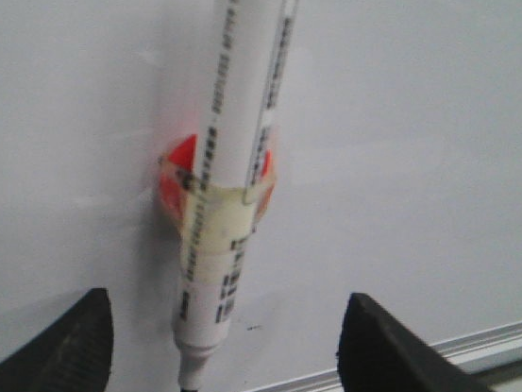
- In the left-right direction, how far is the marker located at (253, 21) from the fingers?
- 4 millimeters to the right
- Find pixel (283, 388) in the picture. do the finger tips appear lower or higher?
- higher
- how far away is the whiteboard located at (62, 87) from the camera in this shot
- 102 millimeters
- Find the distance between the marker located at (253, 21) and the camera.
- 81 millimeters
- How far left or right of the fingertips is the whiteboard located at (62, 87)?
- 36 millimeters to the left
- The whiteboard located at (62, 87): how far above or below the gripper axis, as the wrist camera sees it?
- 57 millimeters up
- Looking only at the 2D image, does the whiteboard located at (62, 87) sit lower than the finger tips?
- no
